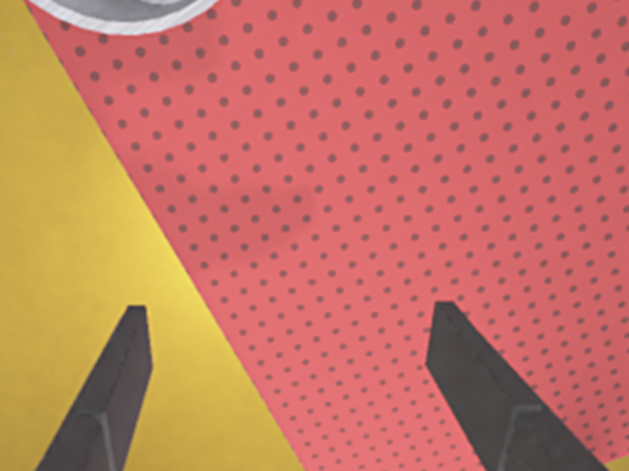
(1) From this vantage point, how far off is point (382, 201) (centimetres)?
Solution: 23.1 centimetres.
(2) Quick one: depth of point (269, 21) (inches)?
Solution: 7.3 inches.
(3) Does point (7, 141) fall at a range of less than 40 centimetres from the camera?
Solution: No.
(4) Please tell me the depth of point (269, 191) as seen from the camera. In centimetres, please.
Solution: 21.7 centimetres.
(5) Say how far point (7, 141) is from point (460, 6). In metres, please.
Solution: 1.079 metres.
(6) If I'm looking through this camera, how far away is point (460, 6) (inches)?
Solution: 7.9 inches.
